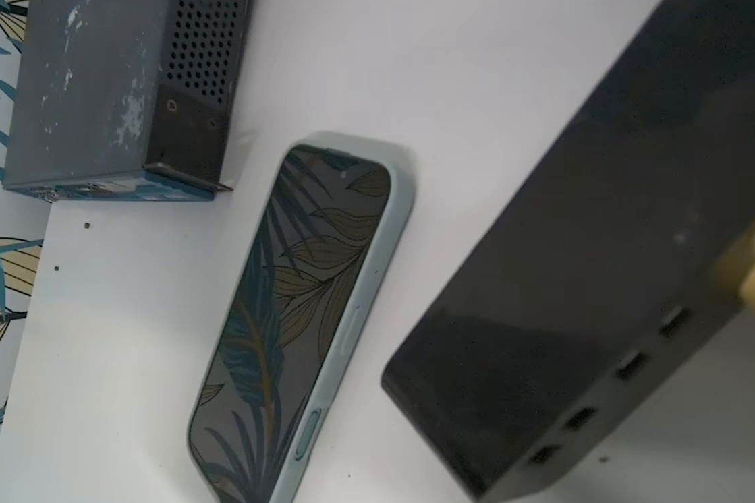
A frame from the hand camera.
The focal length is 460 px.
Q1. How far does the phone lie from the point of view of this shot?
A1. 17.3 cm

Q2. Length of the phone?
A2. 15.5 cm

